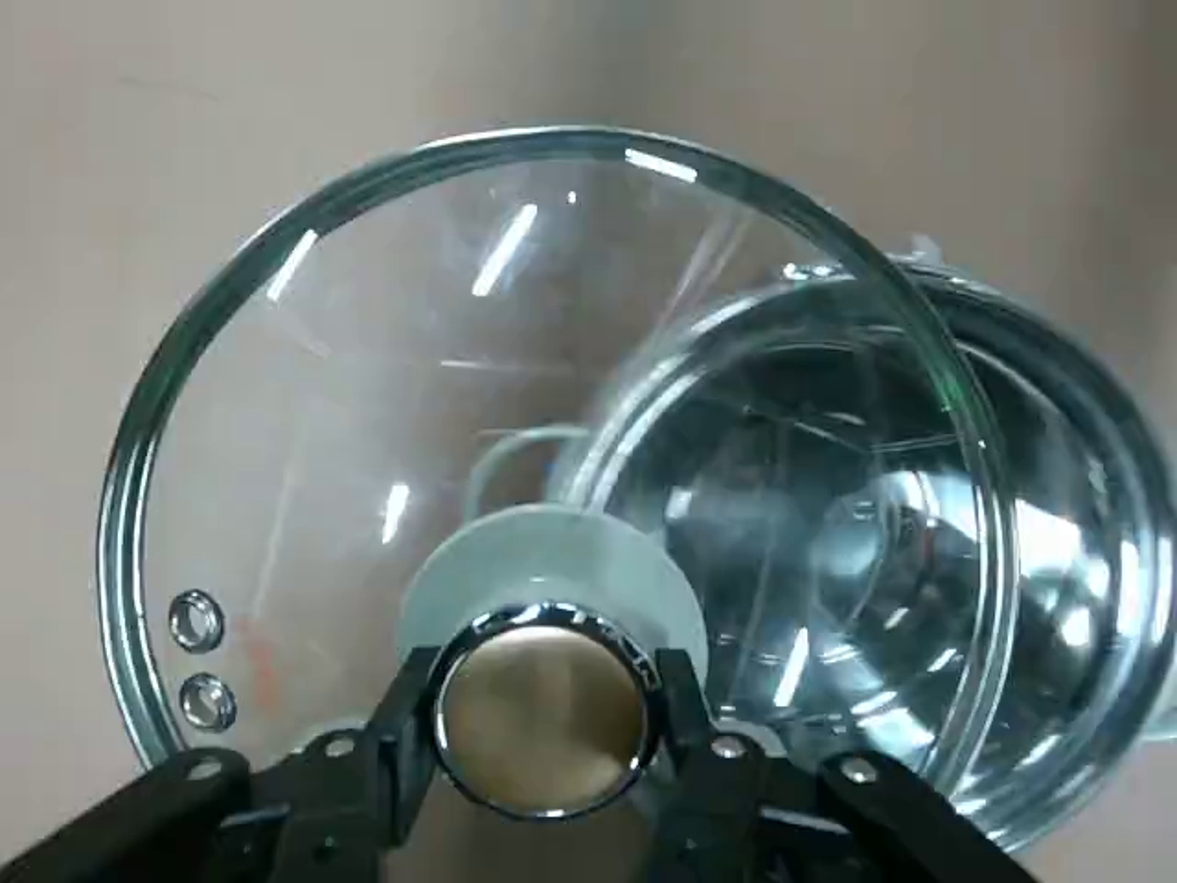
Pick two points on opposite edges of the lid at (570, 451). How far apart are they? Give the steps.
Actual size ~ 22.3 cm
Edges: (119, 437), (998, 466)
Size in the image = sqrt((998 - 119)**2 + (466 - 437)**2) = 879 px
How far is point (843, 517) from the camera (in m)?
0.221
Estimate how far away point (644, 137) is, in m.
0.175
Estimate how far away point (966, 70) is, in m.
0.366
